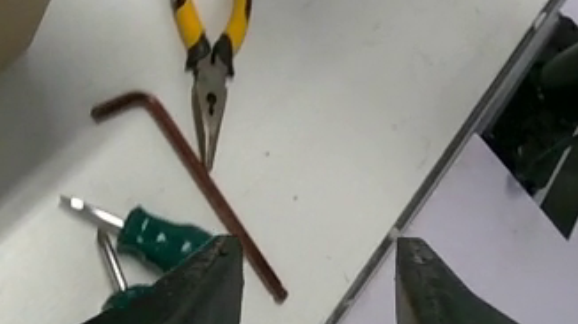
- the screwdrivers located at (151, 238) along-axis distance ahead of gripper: 0.13m
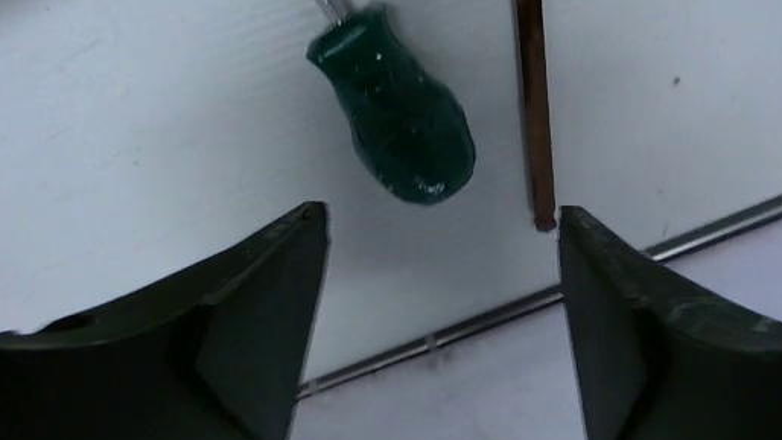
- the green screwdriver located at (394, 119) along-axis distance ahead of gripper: 0.03m
